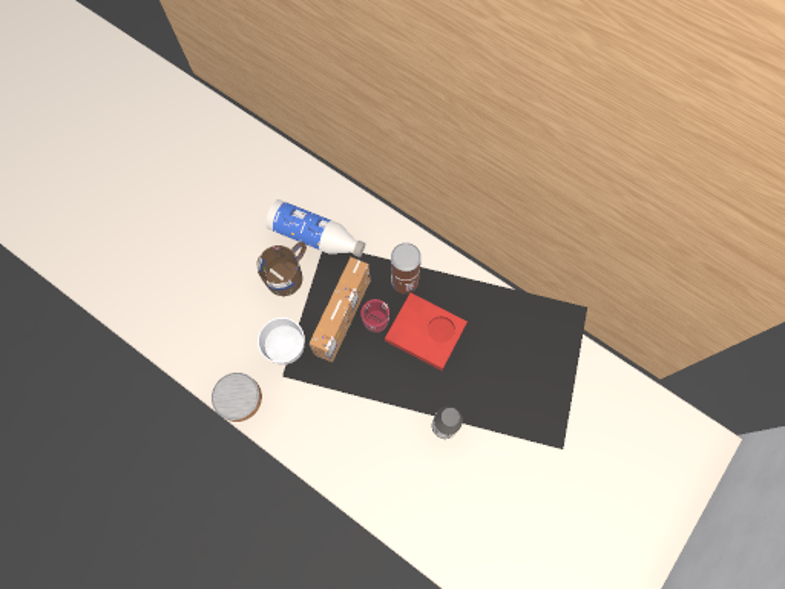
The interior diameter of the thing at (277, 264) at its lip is 7 cm.
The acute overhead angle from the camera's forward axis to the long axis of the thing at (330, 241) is 66 degrees.
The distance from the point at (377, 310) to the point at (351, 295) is 10 cm.
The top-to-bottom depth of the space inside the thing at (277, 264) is 8 cm.
